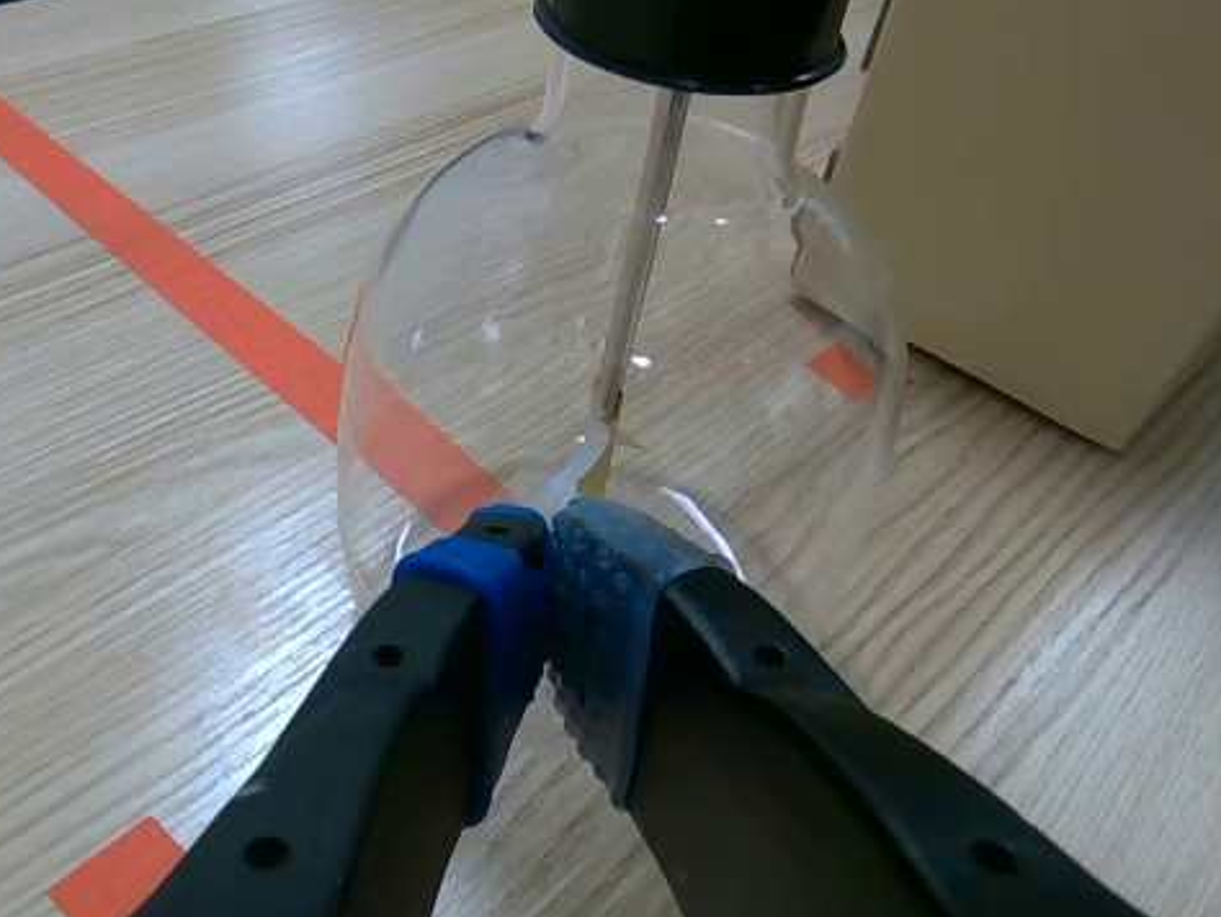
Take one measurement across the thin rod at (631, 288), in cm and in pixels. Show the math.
Physical size ~ 4.3 cm
Edge pixels: (603, 420), (675, 90)
Apparent size = sqrt((675 - 603)**2 + (420 - 90)**2) = 338 px
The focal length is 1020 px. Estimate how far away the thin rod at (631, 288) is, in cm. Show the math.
Distance from the camera = focal length * physical size / apparent size = 1020 * 4.3 / 338 = 13.0 cm
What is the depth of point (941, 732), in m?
0.193
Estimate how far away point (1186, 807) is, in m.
0.183
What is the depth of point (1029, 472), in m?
0.246
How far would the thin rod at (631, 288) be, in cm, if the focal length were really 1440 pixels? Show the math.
Distance from the camera = focal length * physical size / apparent size = 1440 * 4.3 / 338 = 18.3 cm
